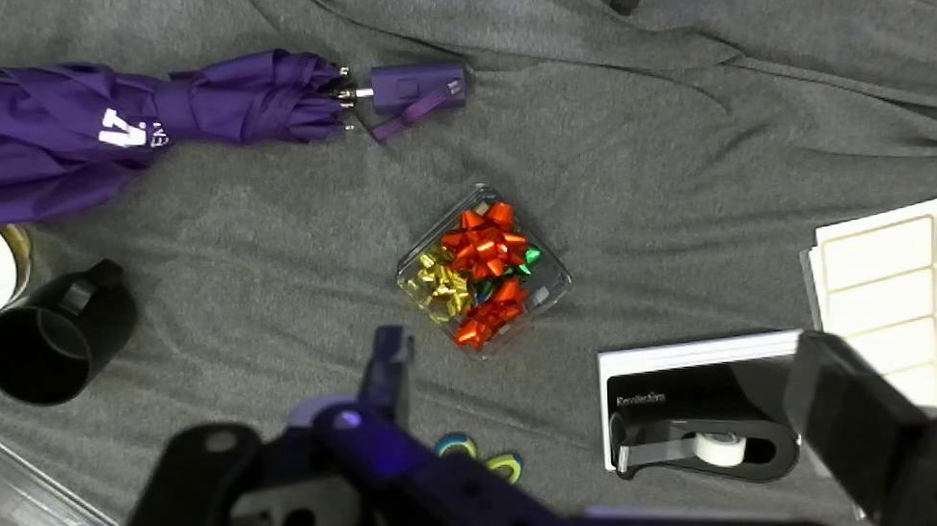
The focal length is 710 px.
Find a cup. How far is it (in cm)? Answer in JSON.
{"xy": [50, 340], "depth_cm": 59.7}
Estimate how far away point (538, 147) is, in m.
0.60
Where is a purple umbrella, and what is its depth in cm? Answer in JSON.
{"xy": [38, 135], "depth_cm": 50.4}
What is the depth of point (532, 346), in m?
0.66
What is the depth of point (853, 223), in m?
0.64
